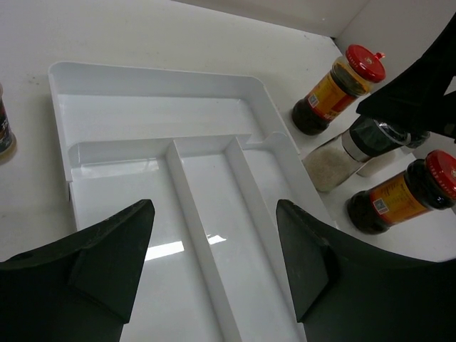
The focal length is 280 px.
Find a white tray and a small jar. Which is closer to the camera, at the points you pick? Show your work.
White tray: pixel (198, 144), depth ≈ 31.9 cm
Small jar: pixel (355, 71), depth ≈ 36.4 cm
Comparison: 31.9 < 36.4
Answer: white tray
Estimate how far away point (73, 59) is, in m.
0.333
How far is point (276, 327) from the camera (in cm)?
27.4
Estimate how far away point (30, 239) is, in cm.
22.5
